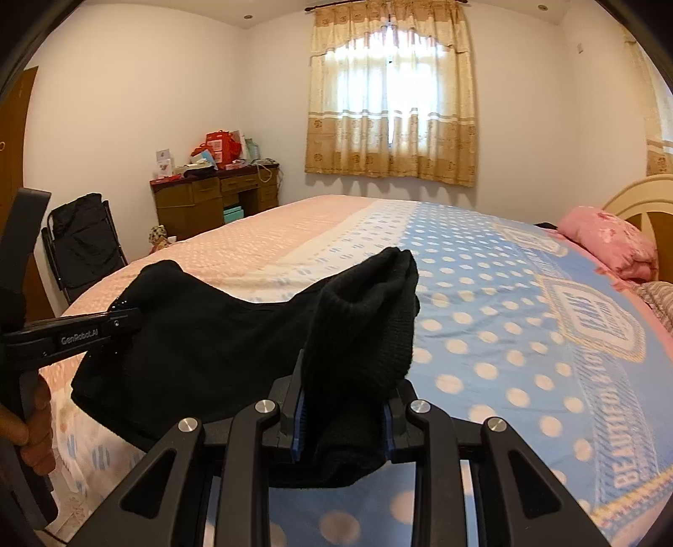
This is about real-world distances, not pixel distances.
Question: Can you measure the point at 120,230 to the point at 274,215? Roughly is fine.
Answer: Approx. 158 cm.

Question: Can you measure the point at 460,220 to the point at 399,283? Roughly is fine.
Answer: Approx. 107 cm.

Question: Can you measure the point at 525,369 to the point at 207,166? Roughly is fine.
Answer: Approx. 228 cm.

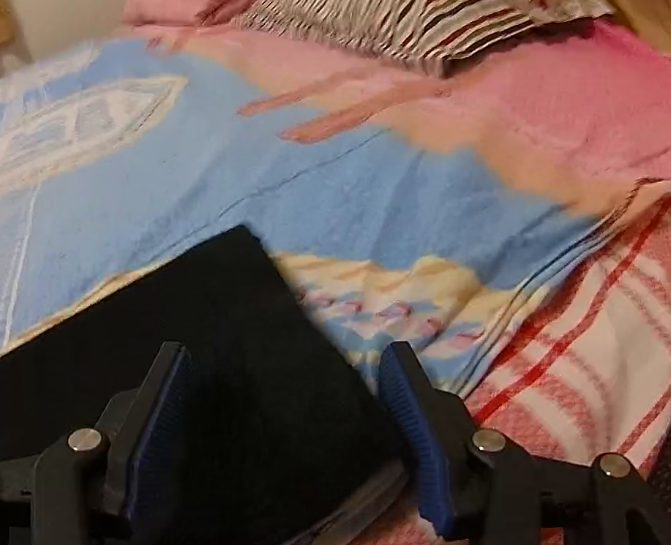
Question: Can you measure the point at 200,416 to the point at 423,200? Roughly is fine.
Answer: Approx. 14 cm.

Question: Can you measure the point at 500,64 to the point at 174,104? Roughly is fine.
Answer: Approx. 36 cm.

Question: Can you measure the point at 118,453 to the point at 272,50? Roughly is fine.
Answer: Approx. 63 cm.

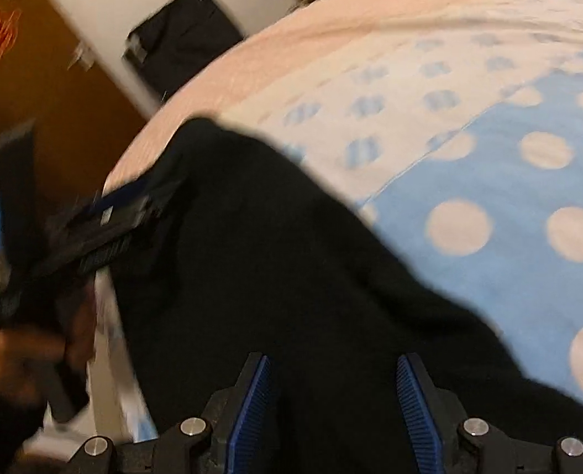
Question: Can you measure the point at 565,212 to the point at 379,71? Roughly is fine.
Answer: Approx. 20 cm.

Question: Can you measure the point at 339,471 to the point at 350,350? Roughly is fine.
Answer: Approx. 4 cm.

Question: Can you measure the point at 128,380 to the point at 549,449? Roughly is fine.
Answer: Approx. 22 cm.

